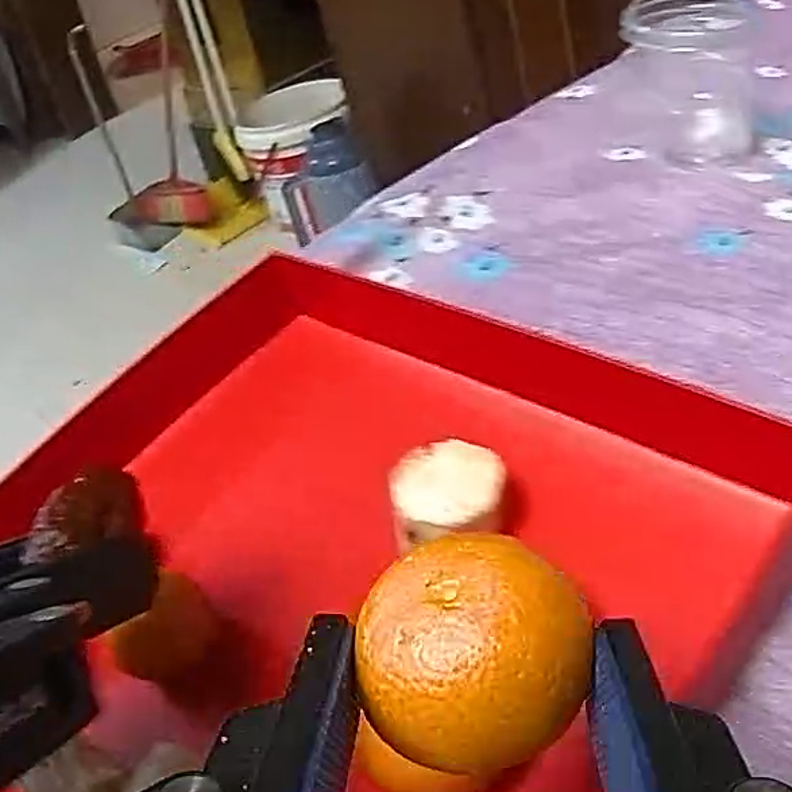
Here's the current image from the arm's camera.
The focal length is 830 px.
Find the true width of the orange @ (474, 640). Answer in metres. About 0.032 m
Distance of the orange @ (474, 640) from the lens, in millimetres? About 105 mm
